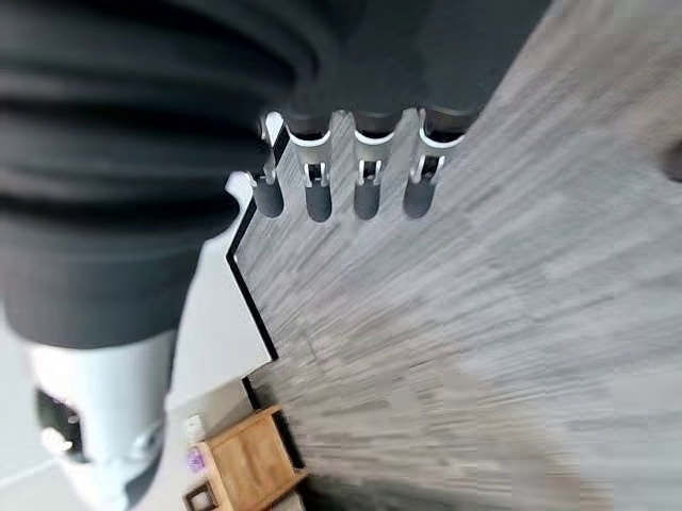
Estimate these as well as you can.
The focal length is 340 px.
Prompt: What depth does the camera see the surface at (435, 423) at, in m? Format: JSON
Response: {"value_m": 0.877}

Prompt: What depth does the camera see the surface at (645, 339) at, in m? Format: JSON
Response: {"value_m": 0.524}

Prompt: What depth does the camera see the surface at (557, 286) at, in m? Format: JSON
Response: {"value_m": 0.597}

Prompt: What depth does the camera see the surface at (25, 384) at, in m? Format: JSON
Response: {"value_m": 1.065}

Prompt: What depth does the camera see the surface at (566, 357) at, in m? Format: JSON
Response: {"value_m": 0.614}

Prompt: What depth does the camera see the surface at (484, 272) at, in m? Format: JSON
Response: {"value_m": 0.689}

